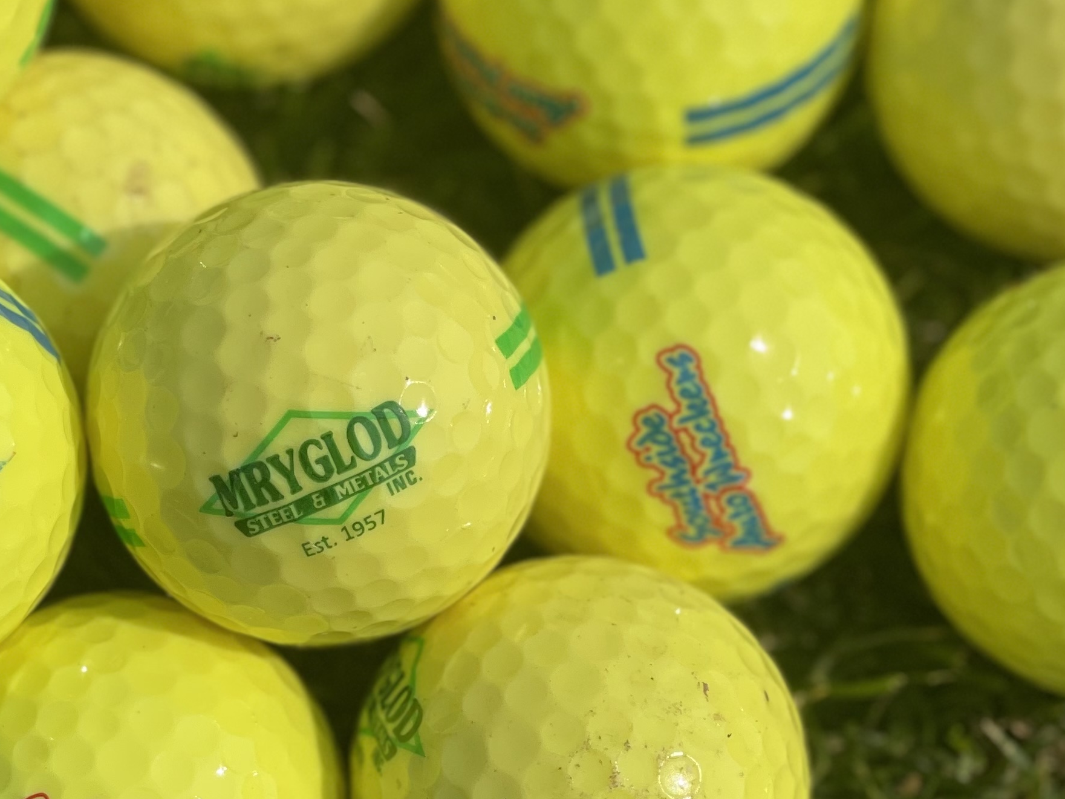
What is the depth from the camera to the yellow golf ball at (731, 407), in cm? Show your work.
Opposite edges: (715, 170), (715, 597)
Physical span parallel to the image plane ≈ 4.1 cm
Span in the image = 597 − 170 = 427 px
Focal length ≈ 4500 px
Distance = focal length × physical span / span in the image = 4500 × 4.1 / 427 = 43.2 cm
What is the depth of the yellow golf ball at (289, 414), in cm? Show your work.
Opposite edges: (85, 412), (551, 412)
Physical span parallel to the image plane ≈ 4.3 cm
Span in the image = 551 − 85 = 466 px
Distance = focal length × physical span / span in the image = 4500 × 4.3 / 466 = 41.5 cm
